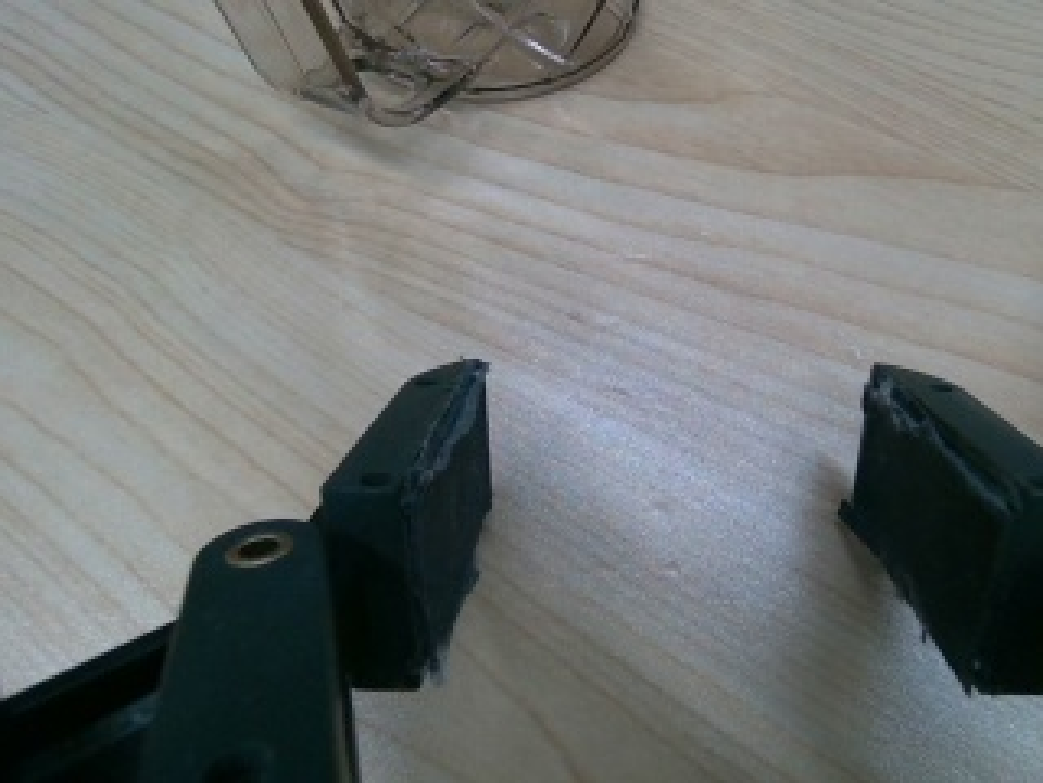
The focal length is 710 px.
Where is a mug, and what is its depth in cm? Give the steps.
Location: (376, 57)
Opposite edges: (252, 61), (607, 61)
Span in pixels = 607 − 252 = 355 px
Physical span ≈ 7.1 cm
Distance from the camera = focal length × physical span ÷ span in pixels = 710 × 7.1 ÷ 355 = 14.2 cm
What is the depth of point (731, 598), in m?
0.101
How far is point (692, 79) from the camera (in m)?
0.155
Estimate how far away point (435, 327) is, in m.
0.123
